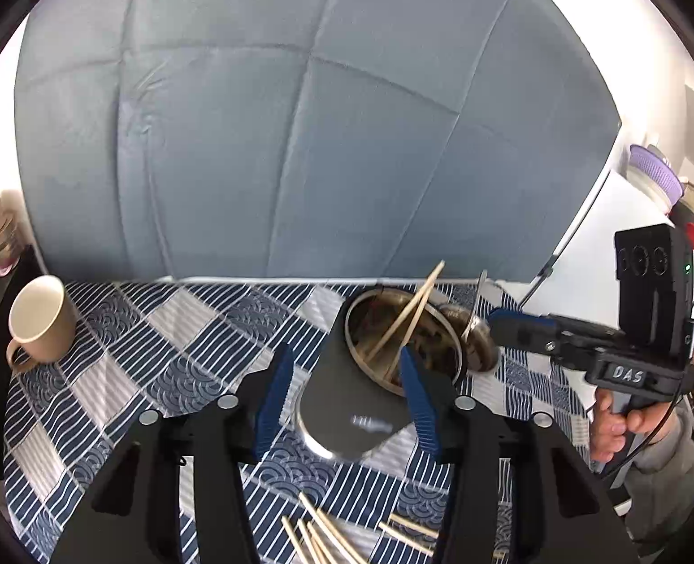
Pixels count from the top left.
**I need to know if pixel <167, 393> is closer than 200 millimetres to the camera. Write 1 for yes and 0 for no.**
0

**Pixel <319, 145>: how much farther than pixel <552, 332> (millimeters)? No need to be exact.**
Taking pixel <552, 332> as the reference, pixel <319, 145> is farther away by 153 millimetres.

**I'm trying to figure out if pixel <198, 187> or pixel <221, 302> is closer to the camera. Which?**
In the comparison between pixel <198, 187> and pixel <221, 302>, the closer to the camera is pixel <198, 187>.

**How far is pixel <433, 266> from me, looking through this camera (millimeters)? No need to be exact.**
The depth of pixel <433, 266> is 517 millimetres.

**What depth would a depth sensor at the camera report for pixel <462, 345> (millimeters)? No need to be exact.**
The camera depth at pixel <462, 345> is 211 millimetres.

